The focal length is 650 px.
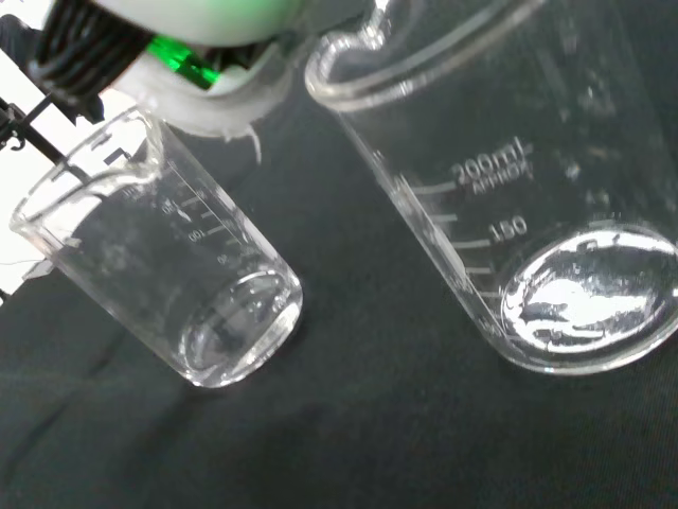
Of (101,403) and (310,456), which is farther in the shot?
(101,403)

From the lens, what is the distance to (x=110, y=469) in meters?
0.268

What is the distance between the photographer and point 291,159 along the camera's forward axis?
1.314 feet

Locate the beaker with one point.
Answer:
[509,180]

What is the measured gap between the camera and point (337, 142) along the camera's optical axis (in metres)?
0.379

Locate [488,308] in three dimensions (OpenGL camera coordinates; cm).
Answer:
(4.2, -1.5, -18.5)

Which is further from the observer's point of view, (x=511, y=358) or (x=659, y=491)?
(x=511, y=358)

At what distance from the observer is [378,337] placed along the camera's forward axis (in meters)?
0.233

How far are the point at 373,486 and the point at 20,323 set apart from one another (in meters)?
0.363

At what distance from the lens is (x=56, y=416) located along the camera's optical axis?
32.8 centimetres

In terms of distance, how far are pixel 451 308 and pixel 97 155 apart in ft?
0.431

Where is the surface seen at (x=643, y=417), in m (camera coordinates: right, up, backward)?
(0.073, -0.039, -0.157)

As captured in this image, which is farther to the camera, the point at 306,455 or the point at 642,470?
the point at 306,455

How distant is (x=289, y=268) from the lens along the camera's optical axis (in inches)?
11.19

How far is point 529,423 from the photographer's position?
17.4 centimetres

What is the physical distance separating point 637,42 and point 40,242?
248mm

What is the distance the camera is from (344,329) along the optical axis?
24.8cm

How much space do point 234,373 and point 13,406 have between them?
0.179 m
